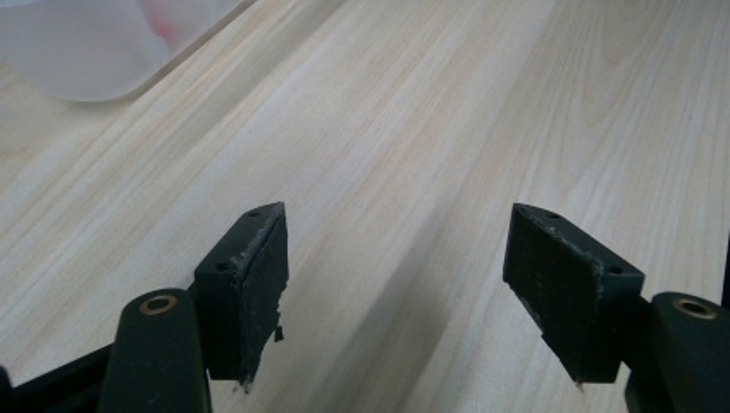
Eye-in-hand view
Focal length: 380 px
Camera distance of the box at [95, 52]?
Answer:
0.110 metres
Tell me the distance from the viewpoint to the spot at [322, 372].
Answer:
0.113 metres
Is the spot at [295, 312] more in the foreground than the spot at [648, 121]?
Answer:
yes
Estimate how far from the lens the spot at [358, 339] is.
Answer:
0.118 metres
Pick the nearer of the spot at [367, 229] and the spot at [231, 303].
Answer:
the spot at [231, 303]
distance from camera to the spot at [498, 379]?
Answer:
0.119 metres
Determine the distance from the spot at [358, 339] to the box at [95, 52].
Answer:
0.118 metres
